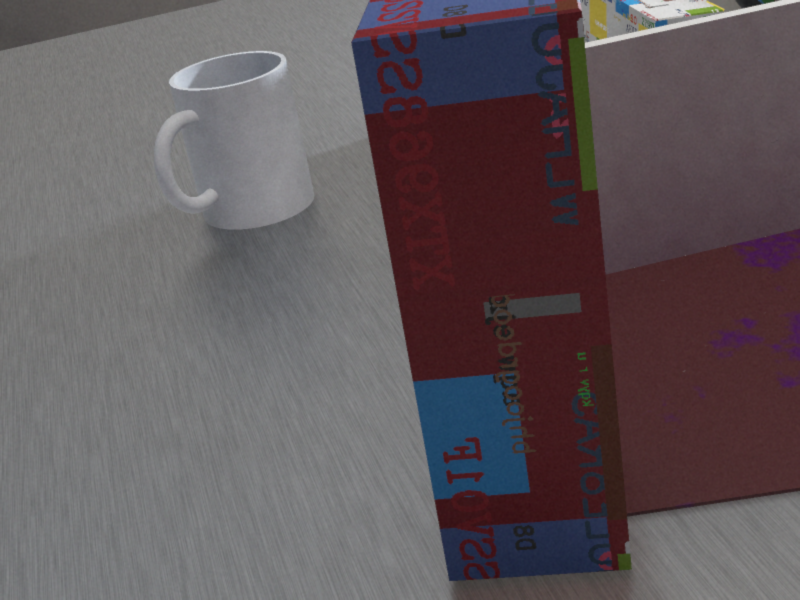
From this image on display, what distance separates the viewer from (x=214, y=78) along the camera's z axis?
2.516 ft

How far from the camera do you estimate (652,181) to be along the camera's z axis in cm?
59.3

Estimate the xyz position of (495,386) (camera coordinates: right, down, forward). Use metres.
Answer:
(0.031, 0.028, 0.383)

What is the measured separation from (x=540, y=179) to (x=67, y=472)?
0.286 m

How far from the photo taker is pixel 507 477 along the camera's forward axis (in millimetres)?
400

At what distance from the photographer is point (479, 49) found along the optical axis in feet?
1.085

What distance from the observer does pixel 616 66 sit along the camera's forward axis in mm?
563

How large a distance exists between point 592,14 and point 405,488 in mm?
370

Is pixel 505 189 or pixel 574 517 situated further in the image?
pixel 574 517

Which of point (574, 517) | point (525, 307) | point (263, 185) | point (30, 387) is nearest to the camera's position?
point (525, 307)

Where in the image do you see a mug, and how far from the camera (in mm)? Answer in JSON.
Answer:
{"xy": [237, 141], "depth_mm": 717}

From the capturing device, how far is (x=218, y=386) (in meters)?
0.576

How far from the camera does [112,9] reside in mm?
3820

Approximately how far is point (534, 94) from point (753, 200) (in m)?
0.309

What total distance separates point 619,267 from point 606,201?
0.038 meters

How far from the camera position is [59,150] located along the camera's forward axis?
0.947 metres

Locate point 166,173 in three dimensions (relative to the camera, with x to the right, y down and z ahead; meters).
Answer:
(-0.138, -0.075, 0.702)
